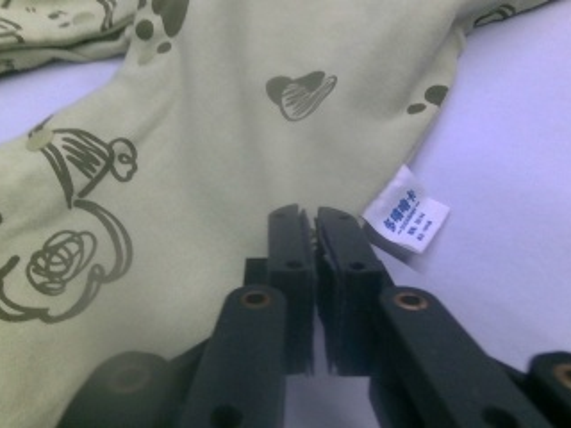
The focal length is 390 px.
Measured in 3D, the distance from the spot at pixel [488, 282] to the spot at pixel [211, 86] is 12 centimetres.
Measured in 3D, the distance from the spot at pixel [261, 296] to the spot at pixel [20, 207] is 9 centimetres.
Measured in 3D, the distance from the spot at pixel [227, 102] to the spot at pixel [145, 245] is 7 centimetres.
In this photo, of the spot at pixel [107, 327] and the spot at pixel [488, 282], the one closer to the camera is the spot at pixel [107, 327].
For the spot at pixel [261, 296] versus the spot at pixel [145, 245], closer to the camera is the spot at pixel [261, 296].
The spot at pixel [227, 102] is at a depth of 15 centimetres.
The camera sees the spot at pixel [211, 86] at a depth of 15 centimetres.
